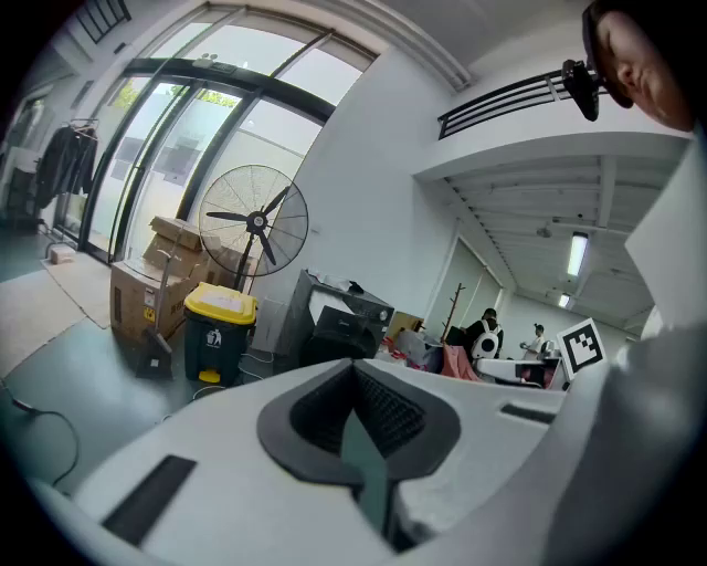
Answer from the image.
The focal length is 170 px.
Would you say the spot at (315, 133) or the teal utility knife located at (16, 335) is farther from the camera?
I can't find the teal utility knife in this picture.
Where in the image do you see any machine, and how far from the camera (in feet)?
(345, 326), 2.2 feet
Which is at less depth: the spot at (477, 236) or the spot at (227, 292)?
The spot at (227, 292).
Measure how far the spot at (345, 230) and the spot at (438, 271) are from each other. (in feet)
5.2 feet.
